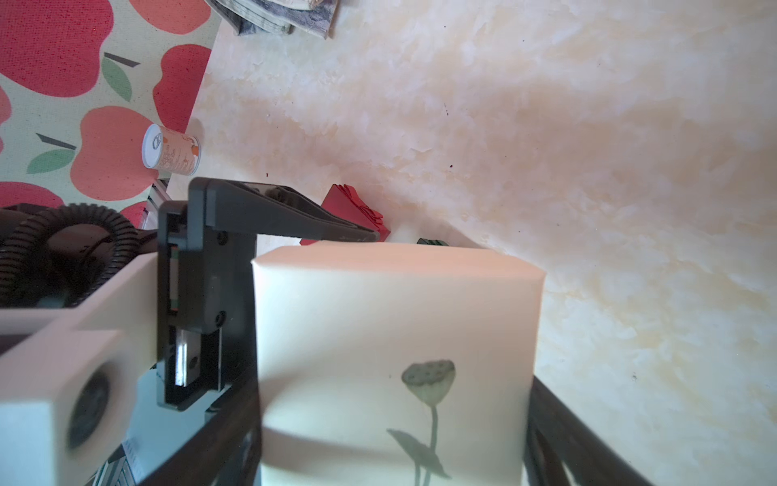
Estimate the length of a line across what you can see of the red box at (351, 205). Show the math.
Physical span ~ 7.3 cm
Opposite edges: (328, 192), (382, 223)
Span in pixels = sqrt((382 - 328)**2 + (223 - 192)**2) = 62 px
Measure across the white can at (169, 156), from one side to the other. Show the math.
Physical span ~ 6.9 cm
Opposite edges: (165, 170), (177, 132)
Span in pixels = sqrt((177 - 165)**2 + (170 - 132)**2) = 40 px
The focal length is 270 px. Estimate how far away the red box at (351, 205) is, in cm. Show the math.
Depth = focal length * physical span / span in pixels = 270 * 7.3 / 62 = 31.8 cm
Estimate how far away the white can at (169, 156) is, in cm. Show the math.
Depth = focal length * physical span / span in pixels = 270 * 6.9 / 40 = 46.6 cm
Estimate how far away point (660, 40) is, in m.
0.215
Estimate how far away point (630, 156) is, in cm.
22.0
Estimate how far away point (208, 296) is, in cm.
12.9
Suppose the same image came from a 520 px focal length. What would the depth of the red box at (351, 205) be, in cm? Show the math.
Depth = focal length * physical span / span in pixels = 520 * 7.3 / 62 = 61.2 cm
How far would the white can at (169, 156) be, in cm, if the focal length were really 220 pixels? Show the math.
Depth = focal length * physical span / span in pixels = 220 * 6.9 / 40 = 38.0 cm
